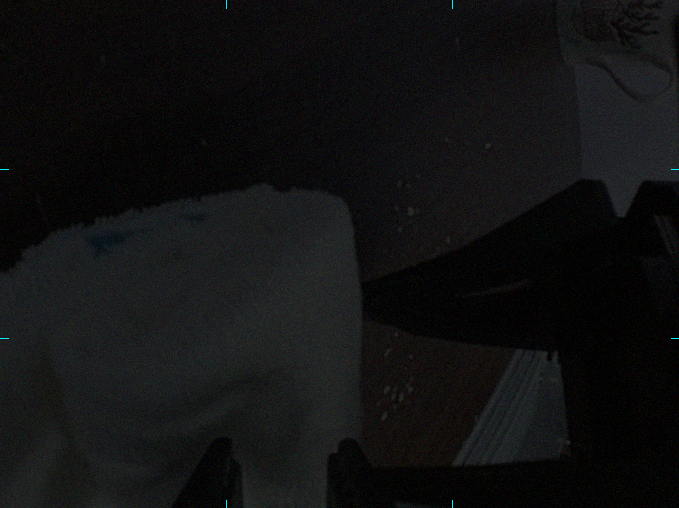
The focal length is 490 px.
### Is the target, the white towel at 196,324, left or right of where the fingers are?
Left.

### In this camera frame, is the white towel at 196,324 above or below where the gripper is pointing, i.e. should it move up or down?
Up.

